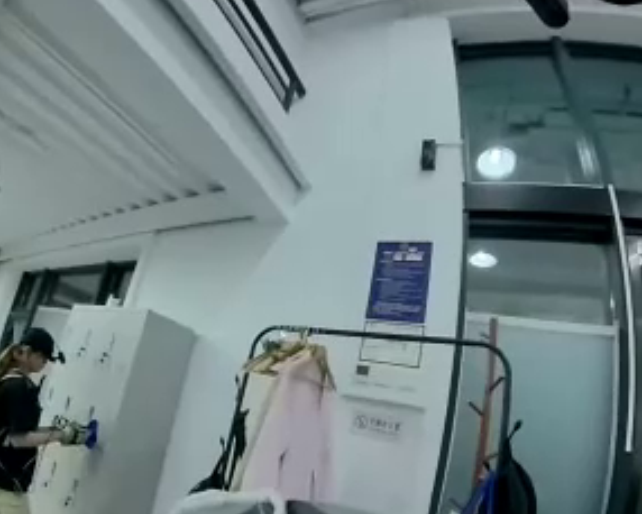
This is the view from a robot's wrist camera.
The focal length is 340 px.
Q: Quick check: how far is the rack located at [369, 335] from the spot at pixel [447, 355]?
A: 0.49 m
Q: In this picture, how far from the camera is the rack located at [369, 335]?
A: 1.30 m
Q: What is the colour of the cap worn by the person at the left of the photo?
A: The cap is black.
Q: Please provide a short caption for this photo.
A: A person in a dark cap cleans pale lockers in a white-walled room with a clothes rail.
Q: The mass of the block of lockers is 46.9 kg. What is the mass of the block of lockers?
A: 46.9 kg
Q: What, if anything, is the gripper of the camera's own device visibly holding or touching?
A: The gripper is not visibly holding or touching anything in this photo.
